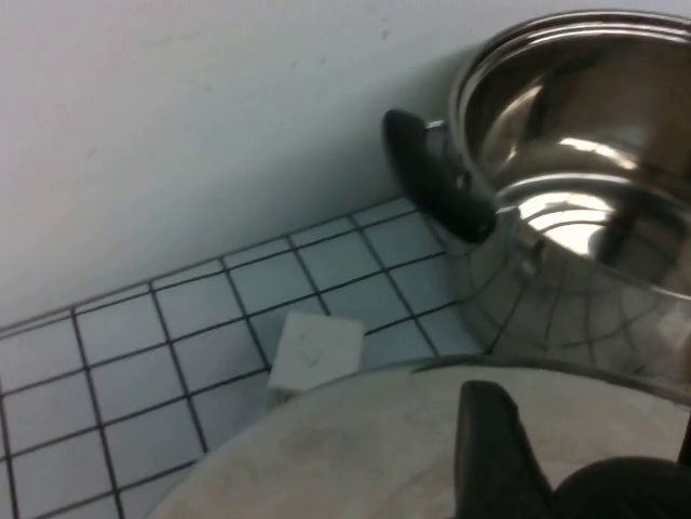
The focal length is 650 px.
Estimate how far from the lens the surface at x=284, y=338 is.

37.8cm.

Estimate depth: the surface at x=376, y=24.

37.1cm.

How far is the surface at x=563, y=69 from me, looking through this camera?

43.6cm.

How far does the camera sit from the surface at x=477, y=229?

28.8cm.

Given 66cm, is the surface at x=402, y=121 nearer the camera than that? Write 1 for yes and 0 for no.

1

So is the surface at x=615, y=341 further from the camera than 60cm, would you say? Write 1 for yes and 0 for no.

0

